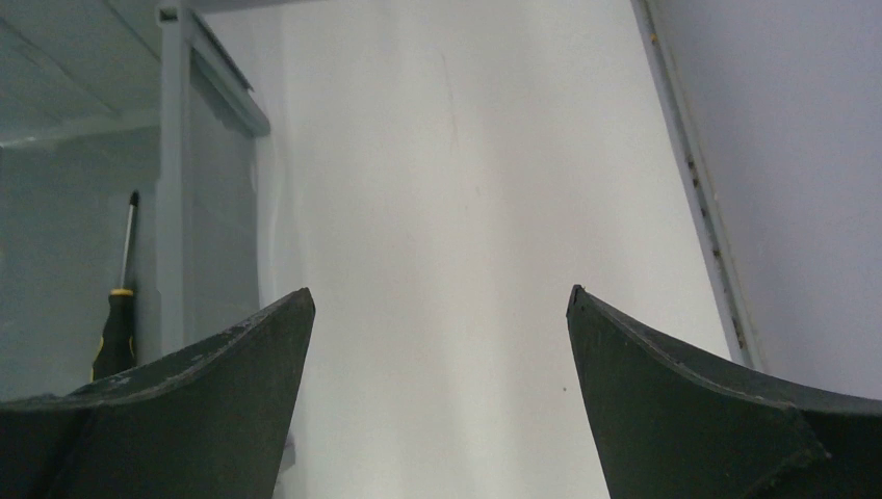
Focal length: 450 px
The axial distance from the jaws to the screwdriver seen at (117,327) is 11 centimeters.
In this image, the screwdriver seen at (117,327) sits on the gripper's left.
